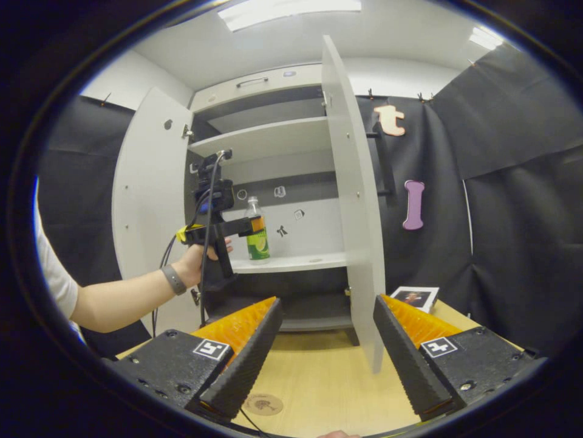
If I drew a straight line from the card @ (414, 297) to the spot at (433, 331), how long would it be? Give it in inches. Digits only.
25.2
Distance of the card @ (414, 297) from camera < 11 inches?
no
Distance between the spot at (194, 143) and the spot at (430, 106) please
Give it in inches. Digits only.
53.8
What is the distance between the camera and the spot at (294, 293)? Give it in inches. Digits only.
31.1
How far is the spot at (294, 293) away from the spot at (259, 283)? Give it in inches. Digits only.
6.5
